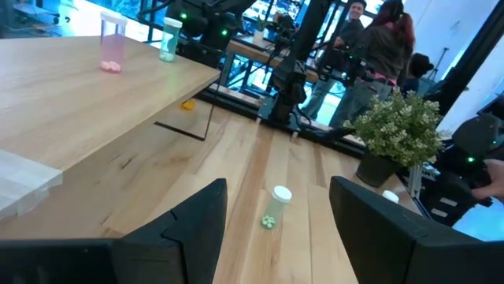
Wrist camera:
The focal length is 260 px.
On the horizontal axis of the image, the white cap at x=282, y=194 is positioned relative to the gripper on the right.
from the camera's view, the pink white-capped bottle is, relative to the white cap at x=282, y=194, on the left.
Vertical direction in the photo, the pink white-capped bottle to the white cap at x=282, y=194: down.
